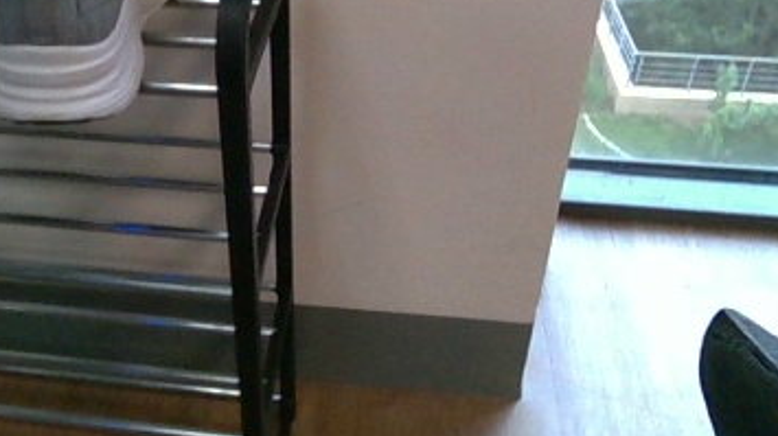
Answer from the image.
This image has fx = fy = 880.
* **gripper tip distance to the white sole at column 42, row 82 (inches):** 15.5
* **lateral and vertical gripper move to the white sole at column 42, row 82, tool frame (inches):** left by 5.2 / down by 5.5
